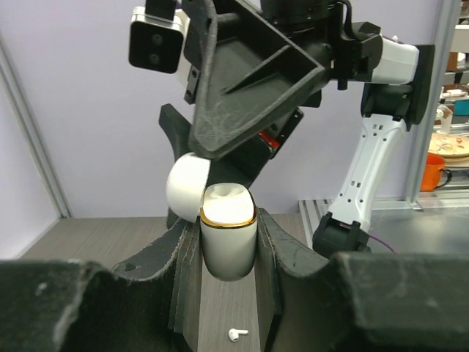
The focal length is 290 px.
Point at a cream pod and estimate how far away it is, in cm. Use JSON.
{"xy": [225, 208], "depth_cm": 11.5}
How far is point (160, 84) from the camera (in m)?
0.71
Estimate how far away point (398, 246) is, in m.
0.63
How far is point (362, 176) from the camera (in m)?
0.47
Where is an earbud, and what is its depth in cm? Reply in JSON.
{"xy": [233, 334], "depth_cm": 46.7}
